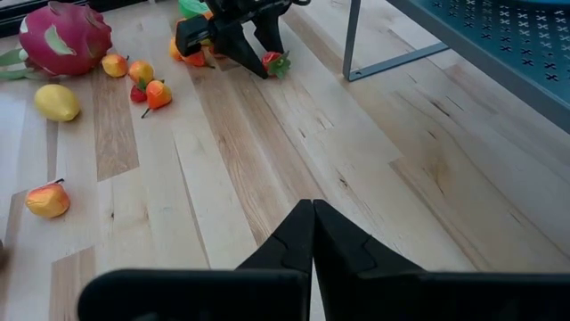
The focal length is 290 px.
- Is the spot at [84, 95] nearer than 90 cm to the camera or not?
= Yes.
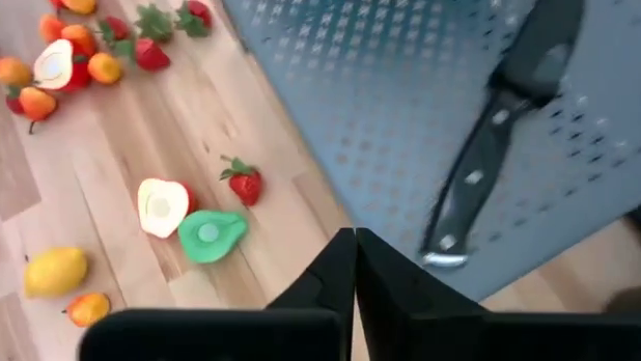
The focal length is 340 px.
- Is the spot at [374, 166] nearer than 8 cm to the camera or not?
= No.
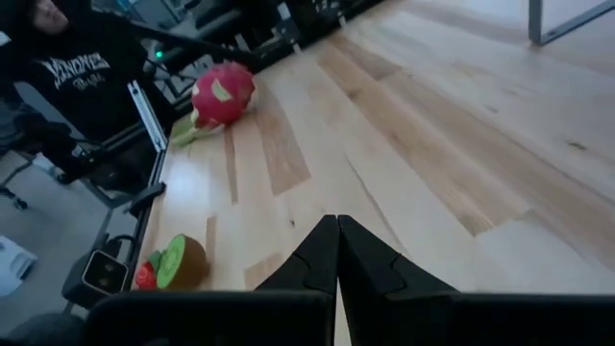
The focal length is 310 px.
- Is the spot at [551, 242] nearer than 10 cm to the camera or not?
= No.
